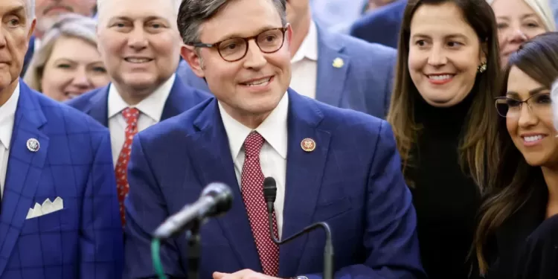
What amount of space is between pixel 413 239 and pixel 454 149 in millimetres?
1414

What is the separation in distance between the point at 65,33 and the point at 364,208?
16.2 feet

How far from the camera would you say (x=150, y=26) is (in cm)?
948

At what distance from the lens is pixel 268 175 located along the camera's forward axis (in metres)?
7.35

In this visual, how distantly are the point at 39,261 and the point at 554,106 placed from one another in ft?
6.48

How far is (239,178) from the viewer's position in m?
7.39

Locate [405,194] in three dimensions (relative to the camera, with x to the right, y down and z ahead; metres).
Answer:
(0.45, 0.20, 7.40)

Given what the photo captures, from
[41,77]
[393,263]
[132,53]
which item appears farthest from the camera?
[41,77]

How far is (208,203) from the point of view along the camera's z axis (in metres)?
5.19

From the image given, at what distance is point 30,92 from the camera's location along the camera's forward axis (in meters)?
7.95

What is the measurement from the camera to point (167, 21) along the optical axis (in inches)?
372

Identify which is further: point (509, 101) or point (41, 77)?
point (41, 77)

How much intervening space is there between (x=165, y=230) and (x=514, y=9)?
5576 mm

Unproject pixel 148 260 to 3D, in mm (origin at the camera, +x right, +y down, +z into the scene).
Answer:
(-453, 418, 7191)

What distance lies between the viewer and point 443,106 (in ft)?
29.0

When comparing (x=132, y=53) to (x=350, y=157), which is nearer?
(x=350, y=157)

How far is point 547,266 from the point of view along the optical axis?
651cm

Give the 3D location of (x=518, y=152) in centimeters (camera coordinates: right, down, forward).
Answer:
(92, 5, 797)

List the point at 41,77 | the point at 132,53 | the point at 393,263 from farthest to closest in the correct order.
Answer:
1. the point at 41,77
2. the point at 132,53
3. the point at 393,263

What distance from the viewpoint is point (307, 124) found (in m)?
7.45

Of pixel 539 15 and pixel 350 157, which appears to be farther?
pixel 539 15

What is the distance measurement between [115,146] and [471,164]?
1726 mm

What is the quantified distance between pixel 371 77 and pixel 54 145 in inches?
103
